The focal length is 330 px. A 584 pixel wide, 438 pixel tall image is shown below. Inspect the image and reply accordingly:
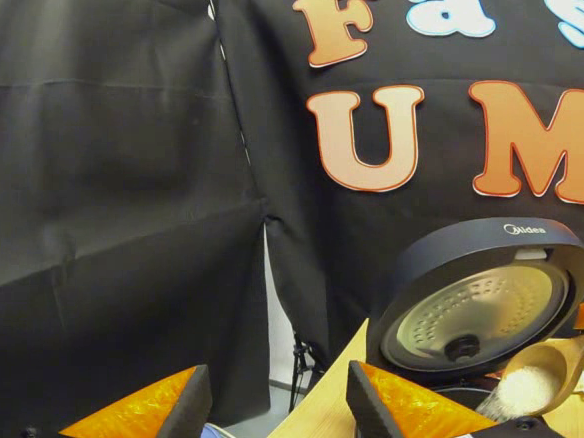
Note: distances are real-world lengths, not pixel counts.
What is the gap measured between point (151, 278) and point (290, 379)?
1.026 metres

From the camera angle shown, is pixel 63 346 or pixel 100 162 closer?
pixel 63 346

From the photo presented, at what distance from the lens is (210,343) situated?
86.2 centimetres

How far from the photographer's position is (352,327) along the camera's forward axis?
3.614 ft

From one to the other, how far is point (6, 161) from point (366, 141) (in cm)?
84.1

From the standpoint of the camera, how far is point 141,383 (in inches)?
23.56

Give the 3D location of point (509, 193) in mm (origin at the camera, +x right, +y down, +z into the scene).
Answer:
(535, -77, 652)

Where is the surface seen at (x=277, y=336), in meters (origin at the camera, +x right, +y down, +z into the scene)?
(-0.055, 0.550, 1.236)

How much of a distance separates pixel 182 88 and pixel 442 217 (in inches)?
31.83

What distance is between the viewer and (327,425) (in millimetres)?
445

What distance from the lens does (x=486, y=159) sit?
672mm

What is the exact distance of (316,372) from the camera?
125.2 cm

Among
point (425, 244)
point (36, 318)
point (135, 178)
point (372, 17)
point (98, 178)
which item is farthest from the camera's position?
point (372, 17)

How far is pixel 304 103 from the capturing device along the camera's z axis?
941mm

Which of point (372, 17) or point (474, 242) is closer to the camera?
point (474, 242)

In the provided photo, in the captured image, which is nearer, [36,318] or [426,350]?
[426,350]

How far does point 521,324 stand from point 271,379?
4.352ft

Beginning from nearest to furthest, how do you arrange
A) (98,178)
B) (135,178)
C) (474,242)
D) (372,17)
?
(474,242)
(98,178)
(135,178)
(372,17)

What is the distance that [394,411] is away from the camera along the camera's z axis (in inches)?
3.65

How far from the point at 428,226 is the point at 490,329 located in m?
0.552

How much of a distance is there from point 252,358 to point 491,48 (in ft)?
4.536

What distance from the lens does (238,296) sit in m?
0.983

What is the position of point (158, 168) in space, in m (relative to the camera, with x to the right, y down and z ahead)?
(-0.312, -0.138, 0.698)
